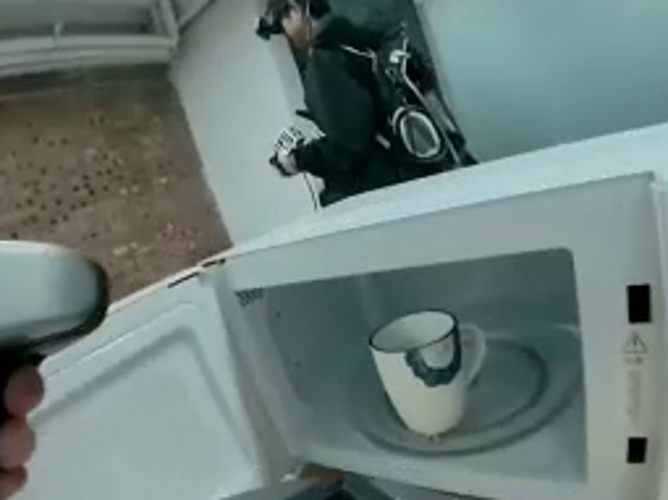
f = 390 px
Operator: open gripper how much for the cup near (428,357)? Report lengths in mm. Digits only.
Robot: 89
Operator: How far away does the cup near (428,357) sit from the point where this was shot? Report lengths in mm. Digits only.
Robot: 308
